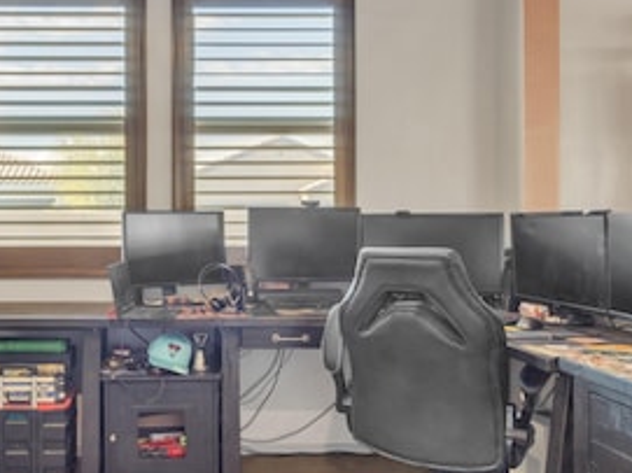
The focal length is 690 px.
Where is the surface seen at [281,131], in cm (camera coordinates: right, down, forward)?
(-20, -56, 367)

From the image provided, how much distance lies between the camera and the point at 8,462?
9.13 feet

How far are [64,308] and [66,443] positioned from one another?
63cm

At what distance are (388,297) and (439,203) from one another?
1.43 metres

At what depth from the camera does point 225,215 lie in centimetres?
355

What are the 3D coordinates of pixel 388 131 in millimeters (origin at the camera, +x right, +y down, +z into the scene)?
(352, -555, 3755)

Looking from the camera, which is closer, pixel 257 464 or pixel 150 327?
pixel 150 327

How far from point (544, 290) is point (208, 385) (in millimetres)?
1455

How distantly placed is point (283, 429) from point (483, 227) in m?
1.43

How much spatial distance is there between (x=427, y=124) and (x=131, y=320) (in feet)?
6.27

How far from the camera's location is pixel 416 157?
379 centimetres

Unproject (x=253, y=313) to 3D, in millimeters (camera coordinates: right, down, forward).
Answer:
(-296, 345, 3105)

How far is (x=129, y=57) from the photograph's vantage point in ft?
11.3

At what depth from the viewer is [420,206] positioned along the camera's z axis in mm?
3813

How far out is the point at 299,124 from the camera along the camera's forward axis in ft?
12.1

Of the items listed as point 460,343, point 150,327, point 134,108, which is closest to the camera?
point 460,343

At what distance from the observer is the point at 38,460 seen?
2.81 metres

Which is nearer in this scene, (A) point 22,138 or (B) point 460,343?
(B) point 460,343

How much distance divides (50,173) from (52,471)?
1484mm

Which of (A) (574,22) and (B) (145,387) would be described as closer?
(B) (145,387)

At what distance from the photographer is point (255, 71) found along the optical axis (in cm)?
362

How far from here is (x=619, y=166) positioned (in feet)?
12.8

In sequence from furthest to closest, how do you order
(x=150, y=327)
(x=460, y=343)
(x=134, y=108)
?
(x=134, y=108)
(x=150, y=327)
(x=460, y=343)
